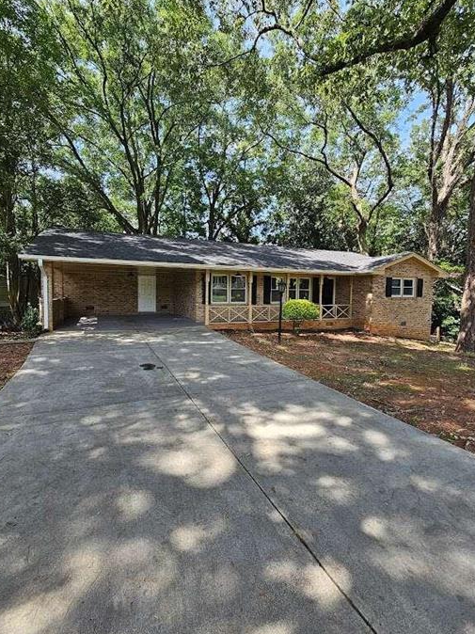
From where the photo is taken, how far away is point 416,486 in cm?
281

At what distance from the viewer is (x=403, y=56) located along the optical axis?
7.25 metres

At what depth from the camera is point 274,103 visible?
1346cm

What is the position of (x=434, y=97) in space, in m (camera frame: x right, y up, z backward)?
(8.96, 10.05, -14.75)

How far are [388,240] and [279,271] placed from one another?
15061mm

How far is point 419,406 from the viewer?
15.5 feet

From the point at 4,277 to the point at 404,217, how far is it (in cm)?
2465

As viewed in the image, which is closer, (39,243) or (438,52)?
(438,52)

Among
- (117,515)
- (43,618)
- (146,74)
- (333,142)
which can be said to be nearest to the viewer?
(43,618)

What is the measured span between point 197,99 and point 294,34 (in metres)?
8.29

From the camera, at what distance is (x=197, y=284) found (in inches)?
478

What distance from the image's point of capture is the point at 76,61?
47.6 feet

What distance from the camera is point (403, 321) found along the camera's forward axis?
1392 centimetres

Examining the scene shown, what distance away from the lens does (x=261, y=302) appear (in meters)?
12.8

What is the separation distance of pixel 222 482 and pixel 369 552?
3.83 ft

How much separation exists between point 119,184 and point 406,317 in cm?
1801

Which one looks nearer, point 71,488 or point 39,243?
point 71,488

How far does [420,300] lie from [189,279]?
10.1 metres

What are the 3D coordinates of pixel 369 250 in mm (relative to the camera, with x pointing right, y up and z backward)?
(9556, 4855, -23626)

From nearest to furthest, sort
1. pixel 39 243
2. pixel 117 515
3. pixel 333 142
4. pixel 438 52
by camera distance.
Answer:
pixel 117 515 < pixel 438 52 < pixel 39 243 < pixel 333 142

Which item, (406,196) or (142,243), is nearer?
(142,243)

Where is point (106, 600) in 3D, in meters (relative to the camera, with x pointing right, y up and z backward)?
(-0.69, -1.48, -1.70)

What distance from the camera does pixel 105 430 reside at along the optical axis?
362 cm
